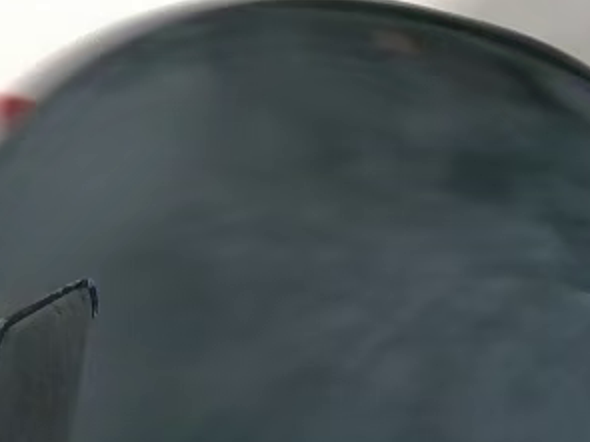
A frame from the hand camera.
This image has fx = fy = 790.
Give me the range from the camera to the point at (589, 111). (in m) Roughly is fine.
0.18 metres
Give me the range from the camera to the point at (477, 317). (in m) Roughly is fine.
0.15 metres
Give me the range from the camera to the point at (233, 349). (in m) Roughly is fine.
0.15 metres
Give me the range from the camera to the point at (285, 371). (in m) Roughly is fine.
0.14 metres
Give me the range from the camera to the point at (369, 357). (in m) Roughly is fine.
0.15 metres
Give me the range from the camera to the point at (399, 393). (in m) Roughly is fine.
0.14 metres
